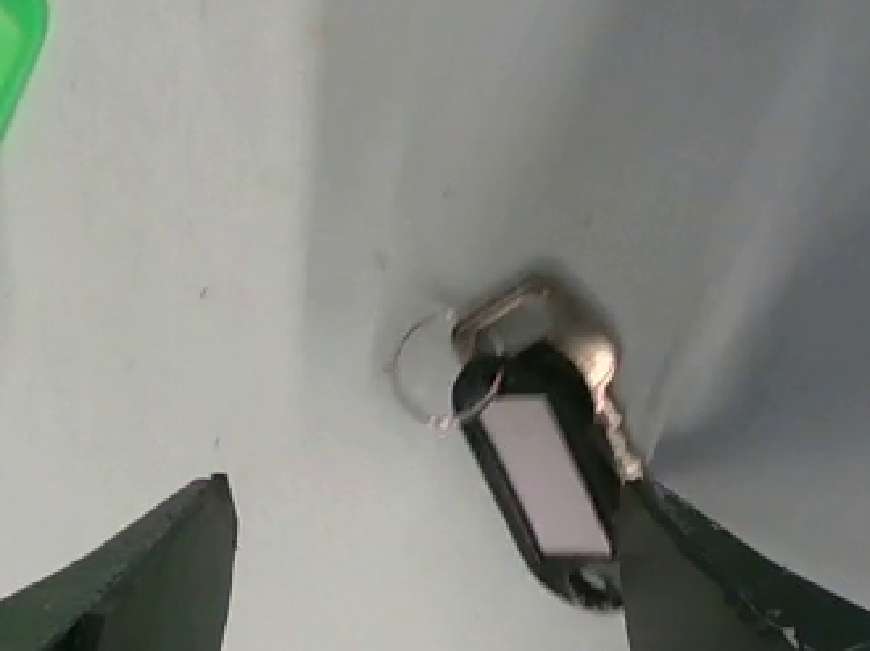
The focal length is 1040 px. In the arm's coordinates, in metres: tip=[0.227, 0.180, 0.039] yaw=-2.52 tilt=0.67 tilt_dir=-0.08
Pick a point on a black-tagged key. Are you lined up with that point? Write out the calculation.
Black-tagged key: pixel (541, 486)
Where the gripper would land, going straight down: (487, 438)
Gap right in the image ≈ 0.009 m
Gap up in the image ≈ -0.008 m
Image right, in the arm's axes = (cos(yaw), sin(yaw)) = (cos(-2.52), sin(-2.52)) = (-0.813, -0.582)
Image up, in the arm's axes = (-sin(yaw), cos(yaw)) = (0.582, -0.813)
Move = gap right · image right + gap up · image up = 0.009 · (-0.813, -0.582) + (-0.008) · (0.582, -0.813) = (-0.012, 0.001) m
Target = tip + move = (0.227, 0.180) + (-0.012, 0.001) = (0.215, 0.181) m
Length of the move = √((-0.012)² + 0.001²) = 0.012 m
Lined up (within 0.02 m)? 0.012 < 0.02, so yes
